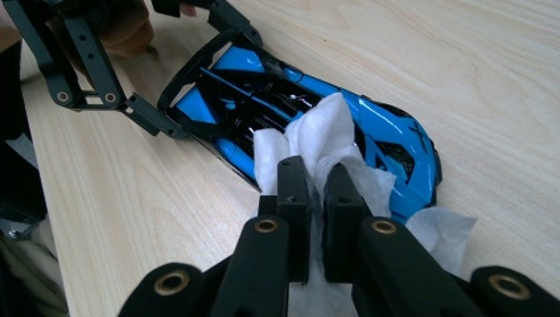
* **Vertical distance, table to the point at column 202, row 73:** 1 inch
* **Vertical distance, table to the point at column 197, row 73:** 1 inch
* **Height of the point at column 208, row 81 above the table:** 1 inch
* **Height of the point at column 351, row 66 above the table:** 0 inches
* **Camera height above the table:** 5 inches
